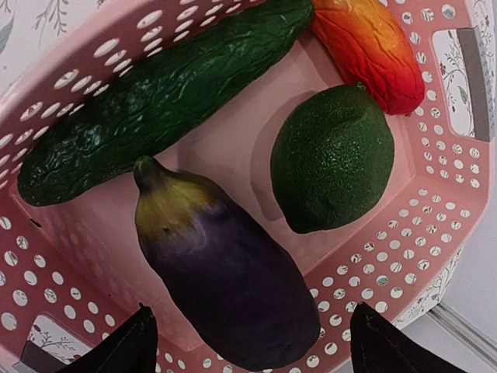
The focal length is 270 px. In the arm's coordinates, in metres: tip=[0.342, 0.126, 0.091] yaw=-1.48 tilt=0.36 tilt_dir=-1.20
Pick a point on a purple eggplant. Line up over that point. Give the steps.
Purple eggplant: at (238, 287)
Going straight down, the gripper lands at: (238, 291)
Error right in the picture ≈ 0.001 m
Error up in the picture ≈ 0.002 m
Picture right, in the arm's axes = (cos(yaw), sin(yaw)) = (cos(-1.48), sin(-1.48)) = (0.091, -0.996)
Picture up, in the arm's axes = (-sin(yaw), cos(yaw)) = (0.996, 0.091)
Move = error right × picture right + error up × picture up = 0.001 × (0.091, -0.996) + 0.002 × (0.996, 0.091) = (0.002, -0.001) m
New position = tip + move = (0.342, 0.126) + (0.002, -0.001) = (0.344, 0.125) m
Distance to move = √(0.002² + (-0.001)²) = 0.002 m
Lined up already (within 0.02 m)? 0.002 < 0.02, so yes
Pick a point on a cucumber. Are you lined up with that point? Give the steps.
Cucumber: at (178, 87)
Going straight down, the gripper lands at: (238, 291)
Error right in the picture ≈ -0.013 m
Error up in the picture ≈ 0.085 m
Picture right, in the arm's axes = (cos(yaw), sin(yaw)) = (cos(-1.48), sin(-1.48)) = (0.091, -0.996)
Picture up, in the arm's axes = (-sin(yaw), cos(yaw)) = (0.996, 0.091)
Move = error right × picture right + error up × picture up = -0.013 × (0.091, -0.996) + 0.085 × (0.996, 0.091) = (0.083, 0.021) m
New position = tip + move = (0.342, 0.126) + (0.083, 0.021) = (0.425, 0.147) m
Distance to move = √(0.083² + 0.021²) = 0.086 m
Lined up (within 0.02 m)? 0.086 ≥ 0.02, so no
